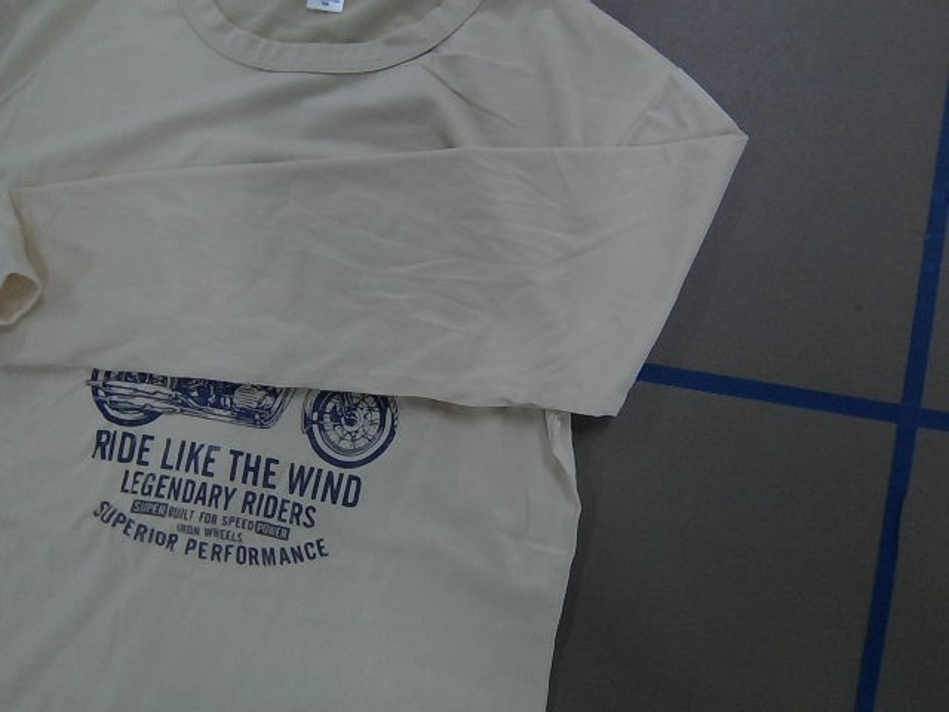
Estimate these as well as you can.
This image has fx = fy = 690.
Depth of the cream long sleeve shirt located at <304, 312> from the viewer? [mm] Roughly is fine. approximately 376mm
